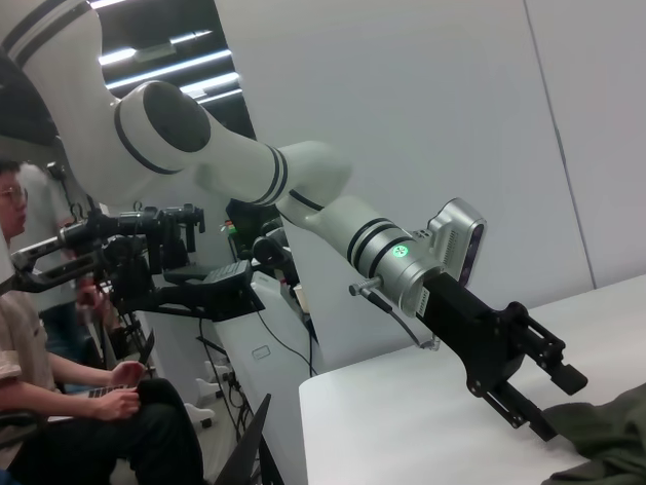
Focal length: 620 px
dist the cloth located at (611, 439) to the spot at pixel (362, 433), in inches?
approximately 10.0 in
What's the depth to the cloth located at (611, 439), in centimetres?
approximately 44.8 cm
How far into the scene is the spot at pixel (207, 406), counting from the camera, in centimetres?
approximately 367.7 cm
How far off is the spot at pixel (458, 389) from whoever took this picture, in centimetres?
approximately 66.7 cm
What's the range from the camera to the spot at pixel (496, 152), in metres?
approximately 0.872 m
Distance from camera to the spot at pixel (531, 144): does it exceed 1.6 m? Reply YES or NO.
NO
